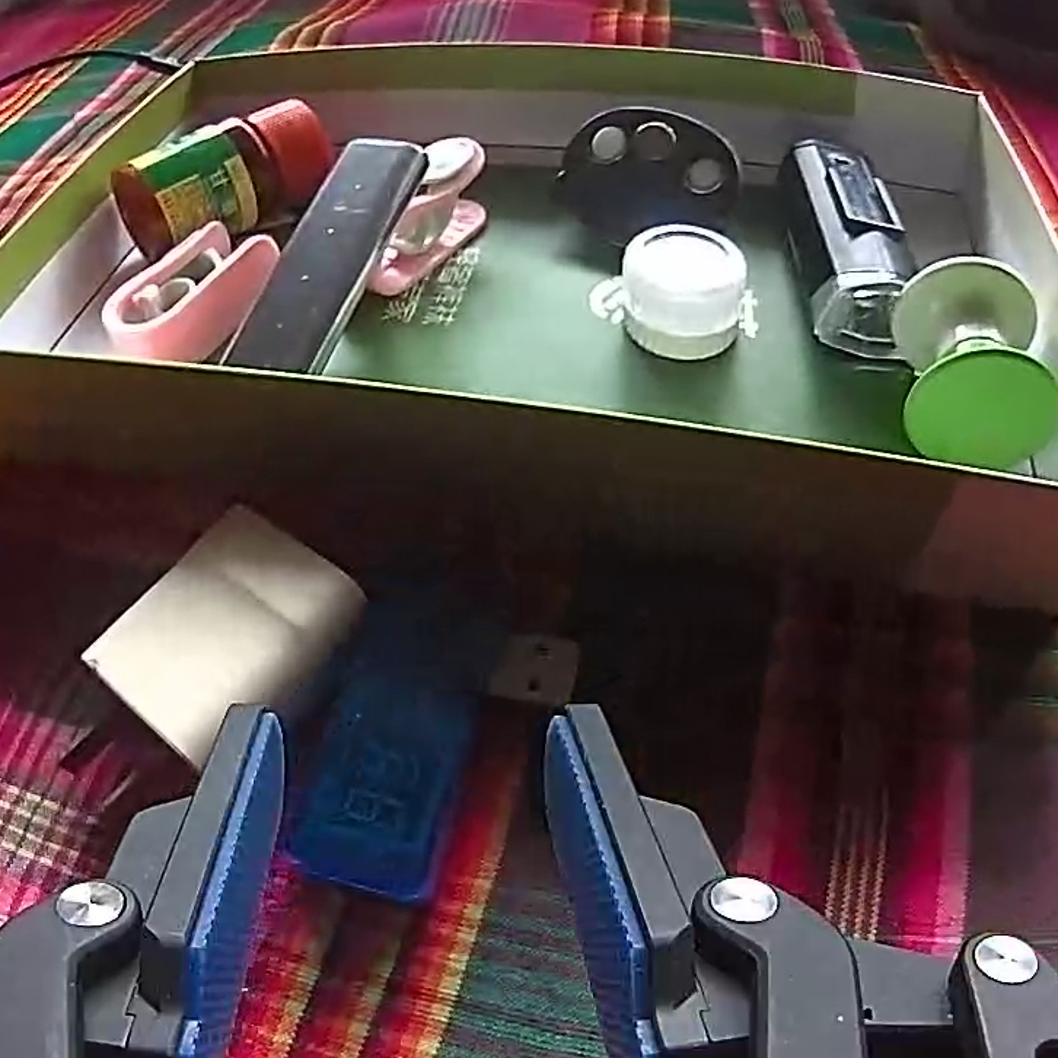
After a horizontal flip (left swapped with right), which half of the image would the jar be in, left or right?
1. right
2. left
1
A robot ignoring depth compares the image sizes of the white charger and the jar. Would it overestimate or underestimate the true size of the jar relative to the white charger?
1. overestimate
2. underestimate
2
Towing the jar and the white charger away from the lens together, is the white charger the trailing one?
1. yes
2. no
1
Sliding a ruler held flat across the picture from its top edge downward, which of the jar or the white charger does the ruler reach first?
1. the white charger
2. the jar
2
